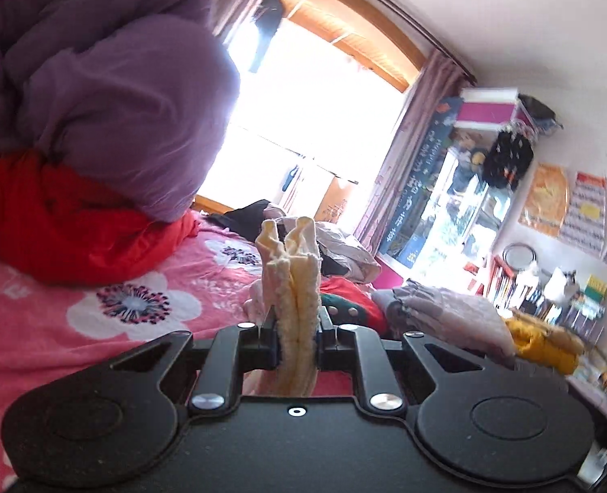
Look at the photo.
Relative to the camera, the spot at pixel (217, 192) sits at a depth of 323 cm.
The direct distance between the spot at pixel (175, 379) and the spot at pixel (336, 358) works out to 5 cm.
The camera depth at the spot at pixel (175, 379) is 7 cm.
Relative to the camera, the spot at pixel (546, 293) sits at a depth of 122 cm.
Looking through the camera, the spot at pixel (336, 358) is about 10 cm away.
